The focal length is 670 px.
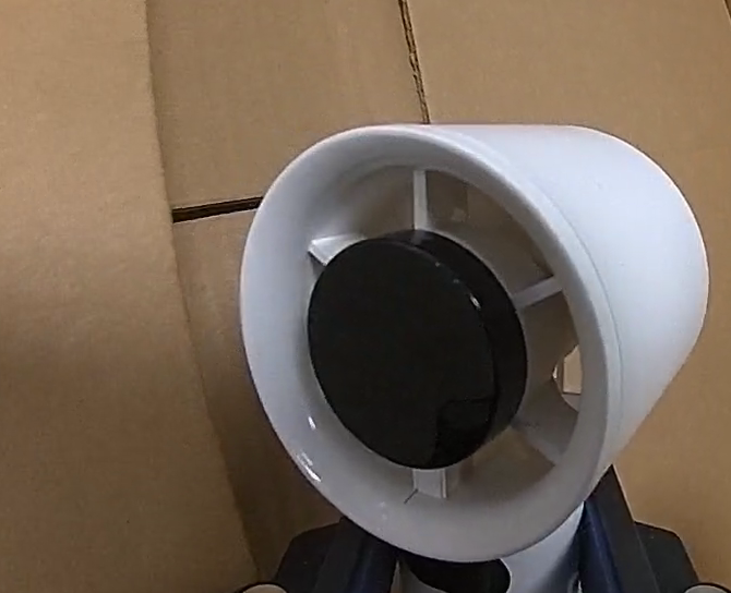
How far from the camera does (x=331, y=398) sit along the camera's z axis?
0.085 m

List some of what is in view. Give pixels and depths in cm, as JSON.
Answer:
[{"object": "cardboard box", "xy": [598, 1], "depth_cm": 20.7}]

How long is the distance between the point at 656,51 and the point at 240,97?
0.151m

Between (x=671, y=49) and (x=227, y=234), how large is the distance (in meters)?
0.176

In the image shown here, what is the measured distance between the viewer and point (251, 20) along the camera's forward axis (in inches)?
6.34

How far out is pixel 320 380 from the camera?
3.36 inches

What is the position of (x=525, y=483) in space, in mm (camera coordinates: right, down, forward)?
(19, 23, 79)

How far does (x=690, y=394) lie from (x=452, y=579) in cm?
13.5

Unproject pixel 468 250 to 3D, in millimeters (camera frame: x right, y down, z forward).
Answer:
(11, -5, 74)

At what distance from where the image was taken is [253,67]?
0.160m

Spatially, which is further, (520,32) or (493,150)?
(520,32)

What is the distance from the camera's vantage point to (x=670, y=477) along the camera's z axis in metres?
0.190

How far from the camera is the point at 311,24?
0.549 ft

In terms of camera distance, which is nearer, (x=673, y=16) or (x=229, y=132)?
(x=229, y=132)

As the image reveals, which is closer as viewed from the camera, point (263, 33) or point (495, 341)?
point (495, 341)

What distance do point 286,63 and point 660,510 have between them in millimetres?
171

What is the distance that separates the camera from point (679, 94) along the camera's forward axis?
21.5cm

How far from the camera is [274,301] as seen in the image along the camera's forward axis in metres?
0.088
